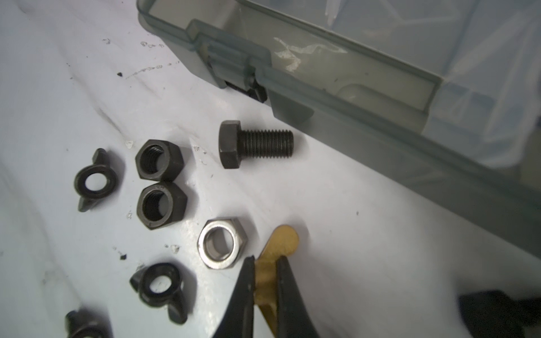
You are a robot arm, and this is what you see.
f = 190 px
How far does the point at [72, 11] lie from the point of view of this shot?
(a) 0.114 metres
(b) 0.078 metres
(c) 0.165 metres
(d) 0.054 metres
(c) 0.165 metres

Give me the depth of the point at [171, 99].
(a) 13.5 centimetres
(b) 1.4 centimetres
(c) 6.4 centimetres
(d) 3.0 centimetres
(a) 13.5 centimetres

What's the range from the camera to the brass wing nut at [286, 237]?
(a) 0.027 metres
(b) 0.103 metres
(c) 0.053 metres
(b) 0.103 metres

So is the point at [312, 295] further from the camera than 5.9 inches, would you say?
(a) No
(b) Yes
(a) No

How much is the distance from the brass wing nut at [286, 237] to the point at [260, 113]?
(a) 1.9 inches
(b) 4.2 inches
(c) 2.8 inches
(c) 2.8 inches

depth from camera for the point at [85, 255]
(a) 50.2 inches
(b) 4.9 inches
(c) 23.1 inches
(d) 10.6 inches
(b) 4.9 inches

